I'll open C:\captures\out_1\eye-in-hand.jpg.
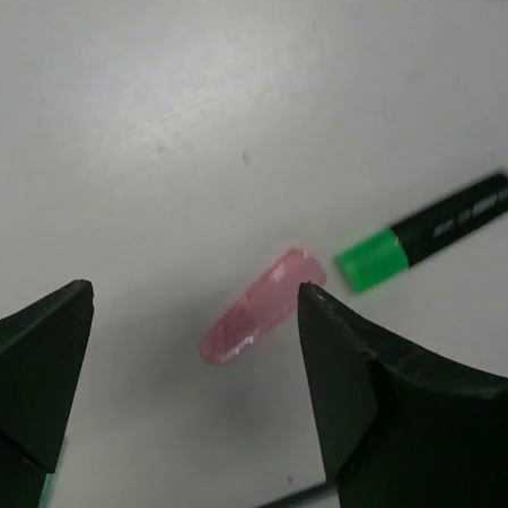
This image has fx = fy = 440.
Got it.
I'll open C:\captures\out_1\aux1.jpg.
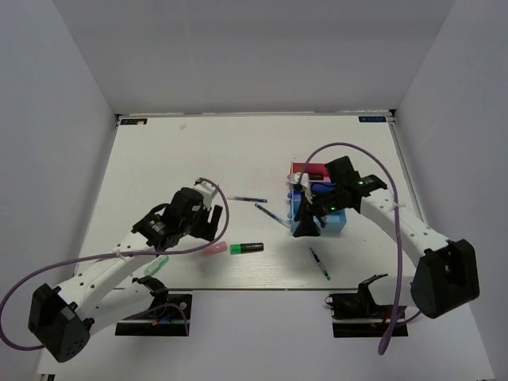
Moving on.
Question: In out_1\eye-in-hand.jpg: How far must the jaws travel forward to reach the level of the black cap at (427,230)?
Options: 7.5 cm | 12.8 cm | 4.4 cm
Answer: 7.5 cm

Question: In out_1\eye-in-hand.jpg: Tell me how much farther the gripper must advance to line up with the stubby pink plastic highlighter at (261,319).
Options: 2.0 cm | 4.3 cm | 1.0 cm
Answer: 4.3 cm

